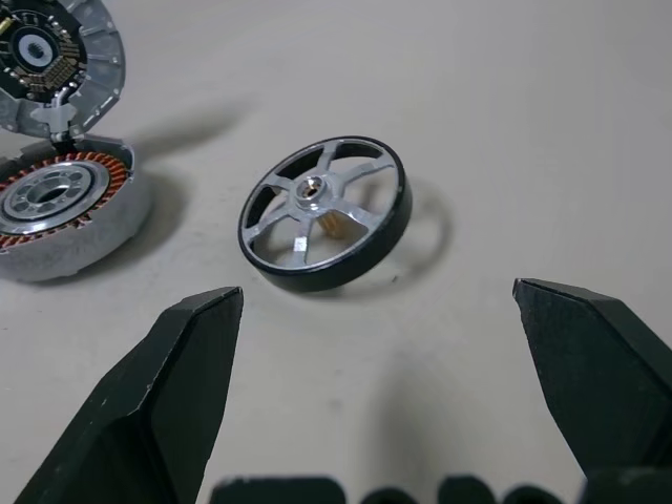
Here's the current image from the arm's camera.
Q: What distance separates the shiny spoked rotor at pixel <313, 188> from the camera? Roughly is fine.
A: 19 cm
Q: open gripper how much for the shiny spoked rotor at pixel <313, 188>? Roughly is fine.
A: 8 cm
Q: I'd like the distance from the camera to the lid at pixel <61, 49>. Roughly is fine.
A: 21 cm
